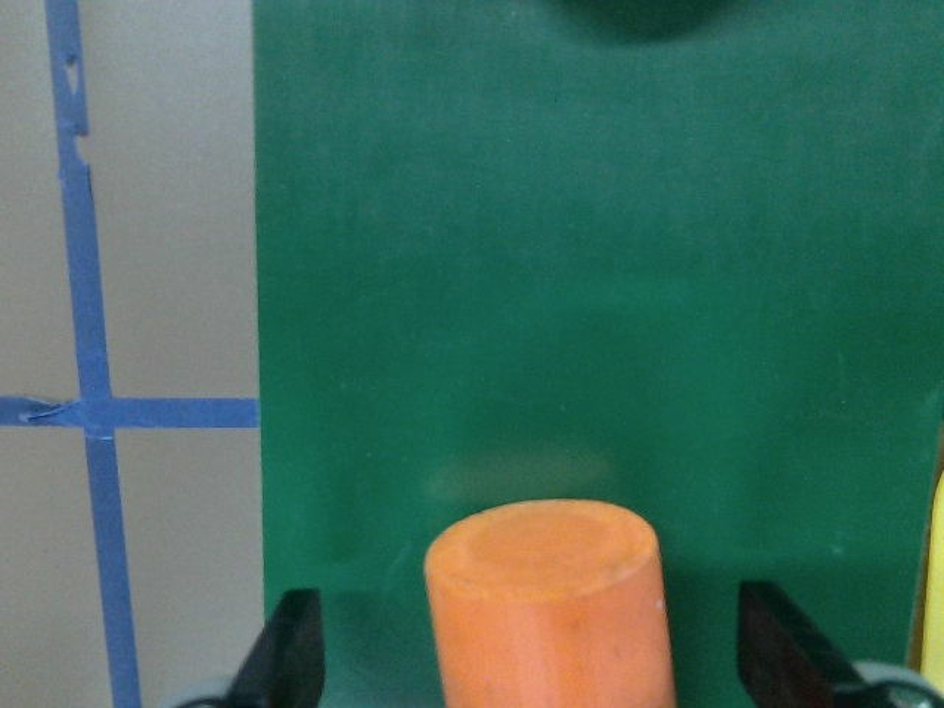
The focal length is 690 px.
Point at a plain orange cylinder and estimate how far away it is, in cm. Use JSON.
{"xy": [546, 590], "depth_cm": 12.0}
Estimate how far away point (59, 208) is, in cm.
21.5
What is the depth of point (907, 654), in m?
0.157
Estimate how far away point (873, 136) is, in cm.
14.0
